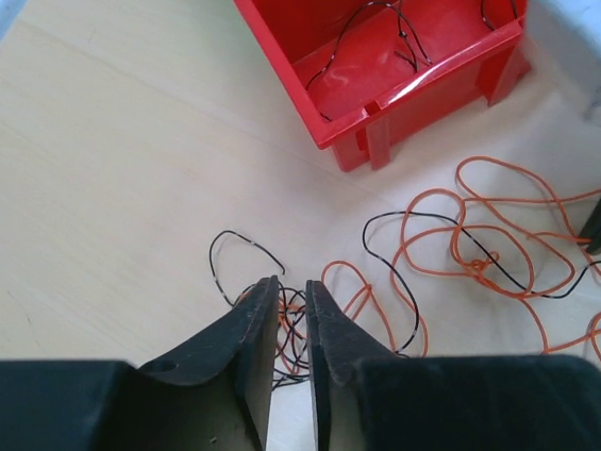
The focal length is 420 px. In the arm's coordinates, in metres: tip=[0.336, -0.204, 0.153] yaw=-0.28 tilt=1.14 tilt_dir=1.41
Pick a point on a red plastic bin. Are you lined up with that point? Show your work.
Red plastic bin: pixel (439, 14)
Spot straight below the gripper: (348, 311)
Error right in the picture ≈ 0.075 m
Error up in the picture ≈ 0.212 m
Picture right, in the arm's axes = (cos(yaw), sin(yaw)) = (cos(-0.28), sin(-0.28)) = (0.961, -0.276)
Picture up, in the arm's axes = (-sin(yaw), cos(yaw)) = (0.276, 0.961)
Move = error right · picture right + error up · picture up = 0.075 · (0.961, -0.276) + 0.212 · (0.276, 0.961) = (0.131, 0.183) m
Goal = tip + move = (0.336, -0.204) + (0.131, 0.183) = (0.467, -0.021) m
Distance to move = √(0.131² + 0.183²) = 0.225 m
Lined up (within 0.02 m)? 0.225 ≥ 0.02, so no
